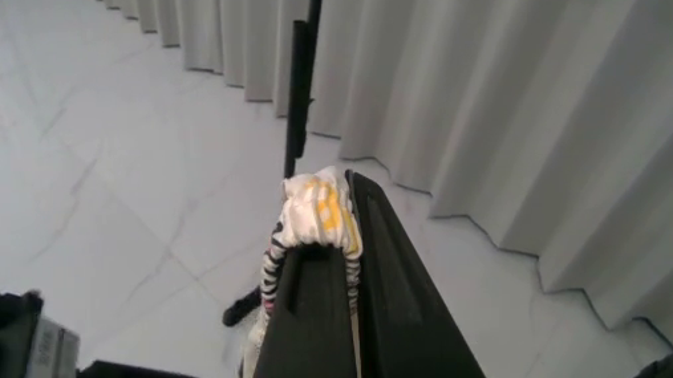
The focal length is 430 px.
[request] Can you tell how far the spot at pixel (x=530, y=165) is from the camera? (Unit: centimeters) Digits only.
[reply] 125
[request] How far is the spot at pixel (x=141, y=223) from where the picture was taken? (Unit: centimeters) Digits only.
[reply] 129
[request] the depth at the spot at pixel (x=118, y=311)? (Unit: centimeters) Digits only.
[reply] 105
